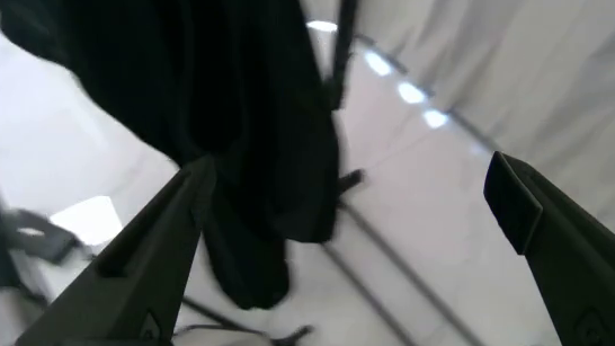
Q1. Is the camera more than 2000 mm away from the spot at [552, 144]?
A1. nope

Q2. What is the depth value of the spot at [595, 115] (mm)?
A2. approx. 1024 mm

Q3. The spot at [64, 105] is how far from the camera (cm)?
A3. approx. 135.1 cm

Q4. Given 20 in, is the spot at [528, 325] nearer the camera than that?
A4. nope

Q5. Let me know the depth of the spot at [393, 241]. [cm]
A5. approx. 113.2 cm

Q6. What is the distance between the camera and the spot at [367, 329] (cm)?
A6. approx. 98.2 cm

